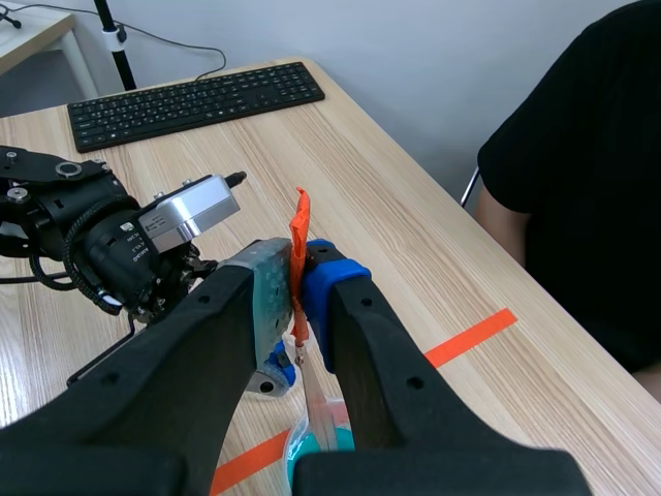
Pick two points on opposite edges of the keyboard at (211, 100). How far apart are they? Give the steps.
True size ≈ 41.9 cm
Endpoints: (72, 129), (314, 80)
Size in the image = √((314 - 72)² + (129 - 80)²) = 247 px
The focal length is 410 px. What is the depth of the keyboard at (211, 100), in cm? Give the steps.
Distance from the camera = focal length · true size / size in the image = 410 · 41.9 / 247 = 69.6 cm
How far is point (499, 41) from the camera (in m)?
0.750
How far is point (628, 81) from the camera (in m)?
0.424
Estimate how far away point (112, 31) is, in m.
0.697
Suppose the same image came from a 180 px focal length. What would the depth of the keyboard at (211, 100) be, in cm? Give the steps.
Distance from the camera = focal length · true size / size in the image = 180 · 41.9 / 247 = 30.5 cm
